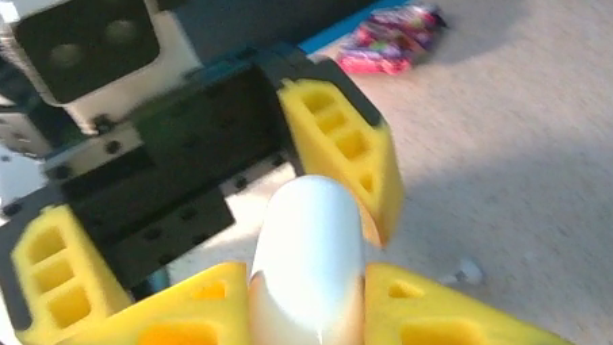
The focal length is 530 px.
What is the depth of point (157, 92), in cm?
20.8
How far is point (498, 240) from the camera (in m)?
0.422
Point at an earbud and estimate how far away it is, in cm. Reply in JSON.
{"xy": [462, 275], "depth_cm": 39.7}
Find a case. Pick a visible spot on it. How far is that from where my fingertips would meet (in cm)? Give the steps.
Where the fingertips would meet: pixel (310, 294), depth ≈ 9.3 cm
Case: pixel (313, 229), depth ≈ 9.6 cm
Ahead = object depth - fingertip depth = 9.6 - 9.3 = 0.3 cm
Right of the fingertips ≈ 0.1 cm
Down from the fingertips ≈ -1.1 cm
Straight-line distance = sqrt(ahead^2 + right^2 + down^2) = sqrt(0.3^2 + 0.1^2 + (-1.1)^2) = 1.1 cm
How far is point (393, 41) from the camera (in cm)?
64.5
